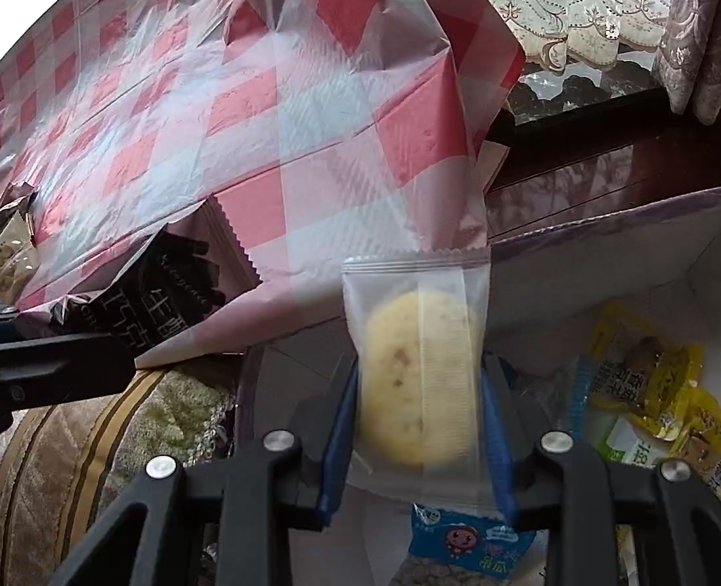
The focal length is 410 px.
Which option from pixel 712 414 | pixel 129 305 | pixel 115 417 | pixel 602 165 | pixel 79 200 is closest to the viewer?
pixel 129 305

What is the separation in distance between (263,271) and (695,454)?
27.2 cm

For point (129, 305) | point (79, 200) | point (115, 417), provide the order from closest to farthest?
point (129, 305) < point (115, 417) < point (79, 200)

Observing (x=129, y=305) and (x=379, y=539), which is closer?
(x=129, y=305)

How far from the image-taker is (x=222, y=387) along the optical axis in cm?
19.1

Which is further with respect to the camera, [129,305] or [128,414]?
[128,414]

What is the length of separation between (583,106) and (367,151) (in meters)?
0.901

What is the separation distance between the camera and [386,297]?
0.128 meters

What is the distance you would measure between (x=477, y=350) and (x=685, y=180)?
1049mm

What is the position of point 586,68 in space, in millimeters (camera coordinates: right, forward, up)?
(581, 825, 593)

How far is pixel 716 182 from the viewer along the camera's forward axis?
0.712 meters

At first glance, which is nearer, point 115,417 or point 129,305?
point 129,305

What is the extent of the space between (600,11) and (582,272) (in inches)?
34.34

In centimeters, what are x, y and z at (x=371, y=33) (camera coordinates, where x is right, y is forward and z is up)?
(0.1, 19.4, 14.5)

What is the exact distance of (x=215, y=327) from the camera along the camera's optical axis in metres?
0.179

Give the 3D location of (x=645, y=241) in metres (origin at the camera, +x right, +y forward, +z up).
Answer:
(0.155, 0.181, 0.026)

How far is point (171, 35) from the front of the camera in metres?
0.372

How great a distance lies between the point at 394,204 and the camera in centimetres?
17.3

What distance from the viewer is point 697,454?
17.1 cm

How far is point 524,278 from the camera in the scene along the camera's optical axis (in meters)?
0.201

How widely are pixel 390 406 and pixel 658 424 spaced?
20.9 cm

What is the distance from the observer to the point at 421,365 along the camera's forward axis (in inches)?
4.37

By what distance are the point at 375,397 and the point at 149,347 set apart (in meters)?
0.069
